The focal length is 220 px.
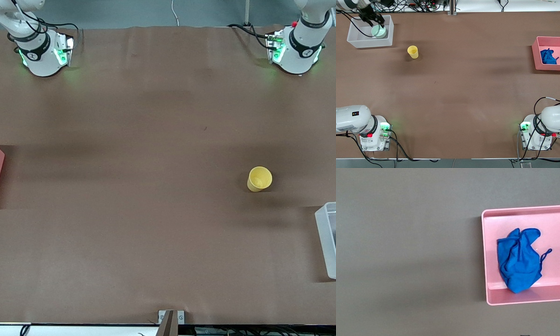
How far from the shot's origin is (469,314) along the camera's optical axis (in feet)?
2.14

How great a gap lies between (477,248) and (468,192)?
0.16 m

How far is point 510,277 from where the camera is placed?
23.19 inches

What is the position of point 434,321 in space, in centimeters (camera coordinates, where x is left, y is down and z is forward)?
(4.1, 21.4, 66.8)

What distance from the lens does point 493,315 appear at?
0.65m

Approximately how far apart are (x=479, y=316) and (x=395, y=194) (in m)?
0.43

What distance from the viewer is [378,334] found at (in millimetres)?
693

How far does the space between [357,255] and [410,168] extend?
0.29 meters

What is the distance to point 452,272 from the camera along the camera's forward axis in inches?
25.22

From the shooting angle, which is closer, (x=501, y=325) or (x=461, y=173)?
(x=461, y=173)

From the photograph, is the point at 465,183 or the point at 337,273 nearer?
the point at 465,183

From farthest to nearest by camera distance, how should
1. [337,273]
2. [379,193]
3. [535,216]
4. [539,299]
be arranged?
[337,273], [379,193], [535,216], [539,299]

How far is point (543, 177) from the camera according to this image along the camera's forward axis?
57.8 centimetres

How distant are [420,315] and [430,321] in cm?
3.3

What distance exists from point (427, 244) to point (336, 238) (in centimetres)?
26.4

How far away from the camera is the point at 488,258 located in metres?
0.62

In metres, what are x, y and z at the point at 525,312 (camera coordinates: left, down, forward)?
(-0.234, 0.184, 0.634)

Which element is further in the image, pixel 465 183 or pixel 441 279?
pixel 441 279

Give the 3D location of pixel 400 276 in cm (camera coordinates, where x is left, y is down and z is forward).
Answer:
(14.0, 7.1, 65.9)

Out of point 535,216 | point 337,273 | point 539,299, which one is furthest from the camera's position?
point 337,273

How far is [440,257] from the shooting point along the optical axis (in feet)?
2.10

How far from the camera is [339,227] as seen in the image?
0.66 meters

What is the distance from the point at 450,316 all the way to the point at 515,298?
21.2 centimetres
